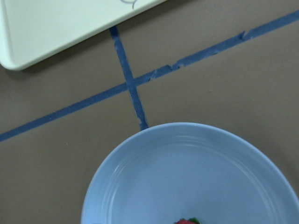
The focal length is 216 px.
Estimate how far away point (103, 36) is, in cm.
26.9
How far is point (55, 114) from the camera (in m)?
0.270
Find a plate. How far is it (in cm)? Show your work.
Pixel: (187, 177)
Opposite edges: (95, 173), (281, 173)
Size in the image = 281 - 95 = 186 px
True size ≈ 17.0 cm
Depth = focal length × true size / size in the image = 216 × 17.0 / 186 = 19.7 cm
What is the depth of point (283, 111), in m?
0.205
